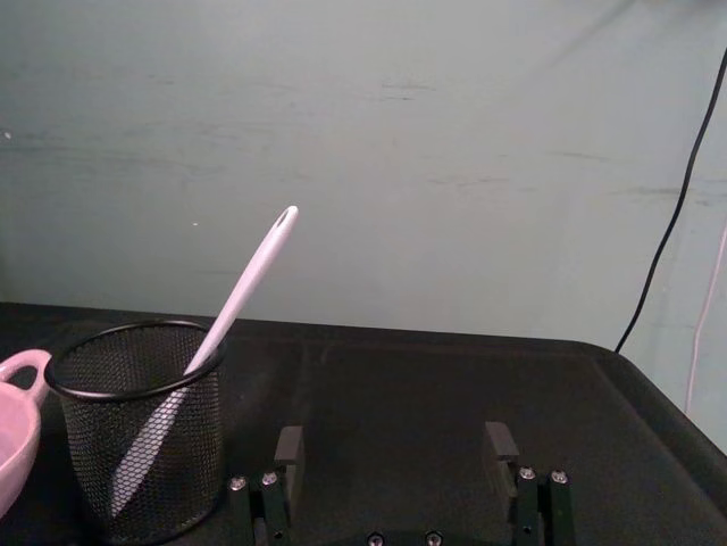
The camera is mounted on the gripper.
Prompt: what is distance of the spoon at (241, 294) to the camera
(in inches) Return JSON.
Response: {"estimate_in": 10.4}

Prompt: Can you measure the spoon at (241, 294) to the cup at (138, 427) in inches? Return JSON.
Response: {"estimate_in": 3.4}

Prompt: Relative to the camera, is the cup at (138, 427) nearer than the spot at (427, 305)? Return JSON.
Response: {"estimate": true}

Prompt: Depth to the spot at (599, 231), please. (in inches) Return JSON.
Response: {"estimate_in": 31.3}

